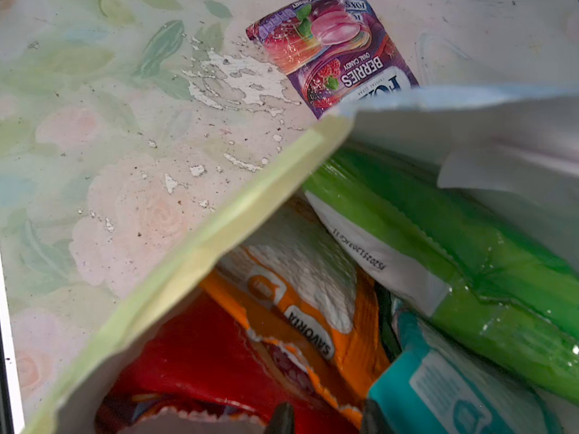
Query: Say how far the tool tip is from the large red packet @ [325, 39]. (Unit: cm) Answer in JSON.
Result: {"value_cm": 36.3}
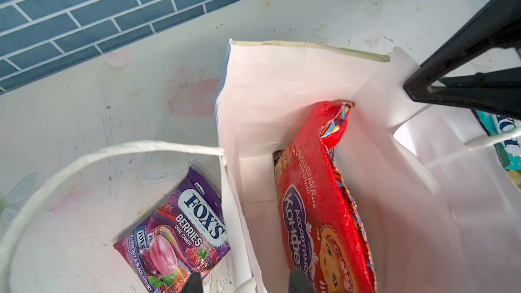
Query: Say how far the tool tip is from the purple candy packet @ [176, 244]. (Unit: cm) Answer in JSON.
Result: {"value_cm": 29.9}
